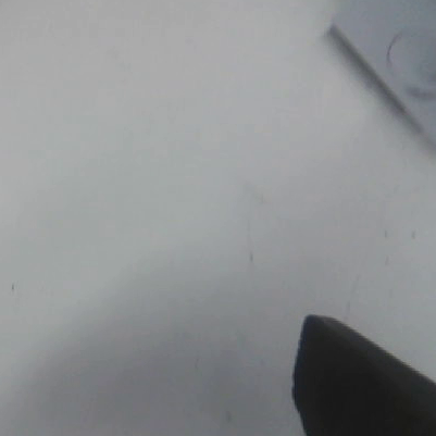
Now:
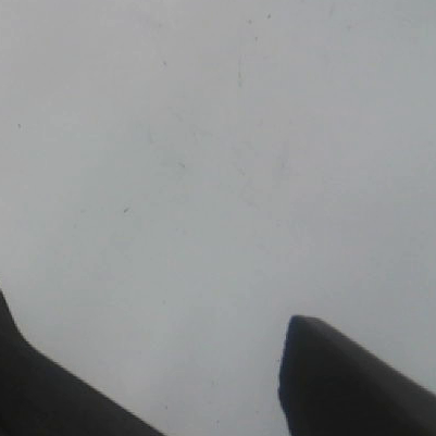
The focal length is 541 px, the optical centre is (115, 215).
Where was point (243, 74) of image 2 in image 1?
[352, 305]
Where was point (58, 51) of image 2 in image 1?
[107, 187]
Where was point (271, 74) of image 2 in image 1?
[389, 317]
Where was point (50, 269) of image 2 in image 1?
out of view
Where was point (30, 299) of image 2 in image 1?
out of view
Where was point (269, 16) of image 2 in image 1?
[413, 229]
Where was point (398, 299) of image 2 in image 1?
out of view
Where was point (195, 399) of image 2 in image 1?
out of view
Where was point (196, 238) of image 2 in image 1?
out of view
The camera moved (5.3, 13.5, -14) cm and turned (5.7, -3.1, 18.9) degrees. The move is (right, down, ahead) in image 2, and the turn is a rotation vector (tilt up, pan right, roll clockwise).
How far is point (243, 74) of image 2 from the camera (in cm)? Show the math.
In image 1: (352, 305)
Lens distortion: small
Corrected for the turn = (352, 305) rotated by (-5.7, 3.1, -18.9) degrees = (417, 273)
Parallax in y = 273 - 74 = 199 px
Pixels from centre = 273 - 215 = 58 px
Depth = (focal length × move down - pixels from centre × move ahead) / parallax = (541 × 13.5 - 58 × (-14)) / 199 = (7303.5 - (-812)) / 199 = 8115.5 / 199 = 40.8 cm
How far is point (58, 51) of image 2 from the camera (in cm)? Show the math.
In image 1: (107, 187)
Lens distortion: small
Corrected for the turn = (107, 187) rotated by (-5.7, 3.1, -18.9) degrees = (136, 239)
Parallax in y = 239 - 51 = 188 px
Pixels from centre = 239 - 215 = 24 px
Depth = (focal length × move down - pixels from centre × move ahead) / parallax = (541 × 13.5 - 24 × (-14)) / 188 = (7303.5 - (-336)) / 188 = 7639.5 / 188 = 40.6 cm
